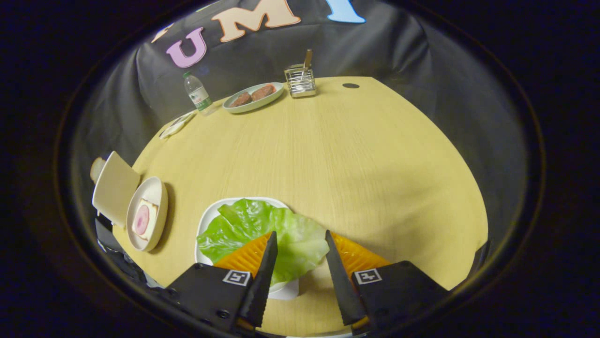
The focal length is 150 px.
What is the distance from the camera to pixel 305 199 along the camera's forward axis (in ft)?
0.66

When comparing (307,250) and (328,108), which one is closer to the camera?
(307,250)

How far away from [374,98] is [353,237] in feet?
1.38

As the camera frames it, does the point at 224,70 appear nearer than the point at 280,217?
No

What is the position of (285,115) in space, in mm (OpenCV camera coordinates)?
(-46, -166, 347)

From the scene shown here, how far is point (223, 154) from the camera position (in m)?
0.29

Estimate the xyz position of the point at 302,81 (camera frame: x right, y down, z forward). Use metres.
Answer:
(-0.005, -0.311, 0.369)

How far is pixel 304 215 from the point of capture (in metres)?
0.19

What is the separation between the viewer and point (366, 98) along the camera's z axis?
358 millimetres

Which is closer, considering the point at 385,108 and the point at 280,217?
the point at 280,217

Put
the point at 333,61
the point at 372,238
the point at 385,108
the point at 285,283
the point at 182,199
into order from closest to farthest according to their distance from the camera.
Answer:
1. the point at 285,283
2. the point at 372,238
3. the point at 182,199
4. the point at 385,108
5. the point at 333,61

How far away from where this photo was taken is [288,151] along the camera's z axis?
0.866 ft

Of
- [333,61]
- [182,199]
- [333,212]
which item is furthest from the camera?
[333,61]

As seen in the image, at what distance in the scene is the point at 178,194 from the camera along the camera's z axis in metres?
0.24

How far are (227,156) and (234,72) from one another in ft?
2.09

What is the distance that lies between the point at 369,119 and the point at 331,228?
0.27 metres

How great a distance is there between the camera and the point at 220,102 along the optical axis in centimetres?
56.0

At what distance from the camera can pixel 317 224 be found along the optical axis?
167mm

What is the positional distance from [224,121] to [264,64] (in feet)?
1.43

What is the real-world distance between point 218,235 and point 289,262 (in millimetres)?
94

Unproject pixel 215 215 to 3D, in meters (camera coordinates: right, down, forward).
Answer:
(-0.129, 0.067, 0.192)

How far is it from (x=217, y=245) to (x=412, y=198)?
0.27m

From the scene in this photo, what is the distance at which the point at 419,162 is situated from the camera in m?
0.21
